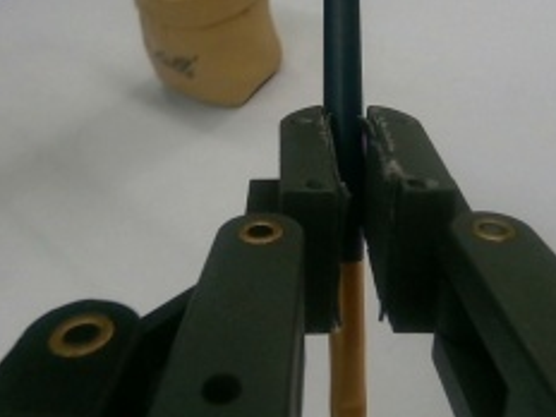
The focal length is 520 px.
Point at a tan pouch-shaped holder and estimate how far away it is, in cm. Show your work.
Position in the image: (212, 44)
Opposite edges: (145, 40), (269, 10)
Apparent size = sqrt((269 - 145)^2 + (40 - 10)^2) = 128 px
Physical size ≈ 7.5 cm
Distance = focal length * physical size / apparent size = 520 * 7.5 / 128 = 30.5 cm
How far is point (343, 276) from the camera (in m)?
0.097
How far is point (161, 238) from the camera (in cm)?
25.9
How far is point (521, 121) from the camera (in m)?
0.274
